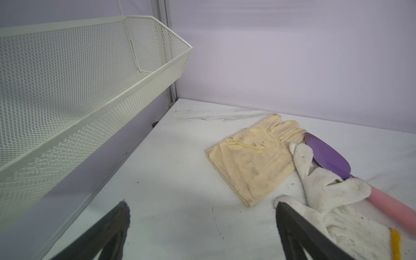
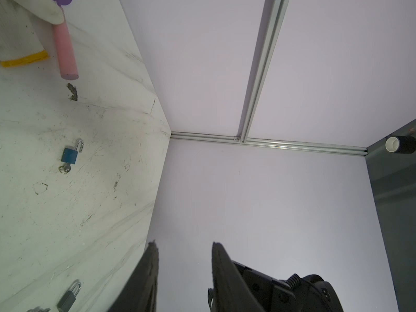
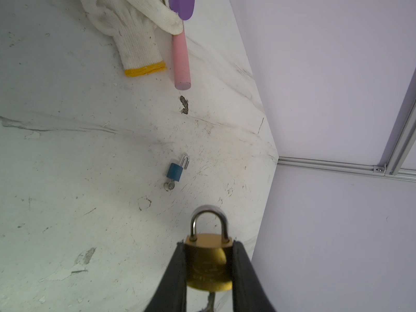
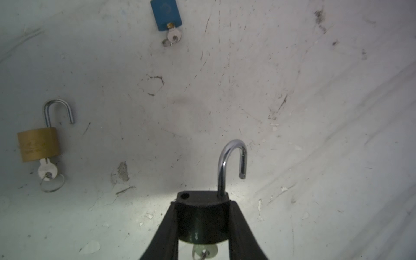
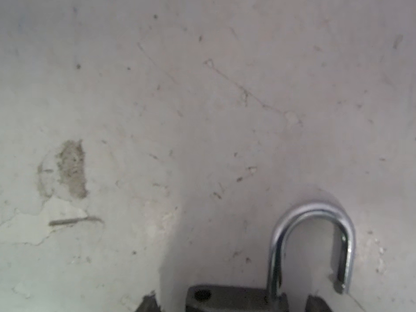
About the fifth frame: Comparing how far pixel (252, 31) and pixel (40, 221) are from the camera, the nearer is pixel (252, 31).
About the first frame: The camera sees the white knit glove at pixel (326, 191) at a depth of nine inches.
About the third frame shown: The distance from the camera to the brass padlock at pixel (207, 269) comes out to three inches.
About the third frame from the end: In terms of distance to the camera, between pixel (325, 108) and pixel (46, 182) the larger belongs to pixel (325, 108).
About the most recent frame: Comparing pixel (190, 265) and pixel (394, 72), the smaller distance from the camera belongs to pixel (394, 72).
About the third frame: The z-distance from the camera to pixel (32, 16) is six inches.
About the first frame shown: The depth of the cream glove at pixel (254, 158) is twelve inches.
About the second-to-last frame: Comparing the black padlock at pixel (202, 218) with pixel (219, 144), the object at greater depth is pixel (219, 144).
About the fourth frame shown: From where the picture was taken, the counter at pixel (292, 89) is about seven inches away.
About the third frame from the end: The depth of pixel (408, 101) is seventeen inches.
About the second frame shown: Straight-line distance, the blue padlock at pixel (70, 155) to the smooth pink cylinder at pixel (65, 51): seven inches.
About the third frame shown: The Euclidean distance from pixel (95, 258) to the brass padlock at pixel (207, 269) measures nine inches.
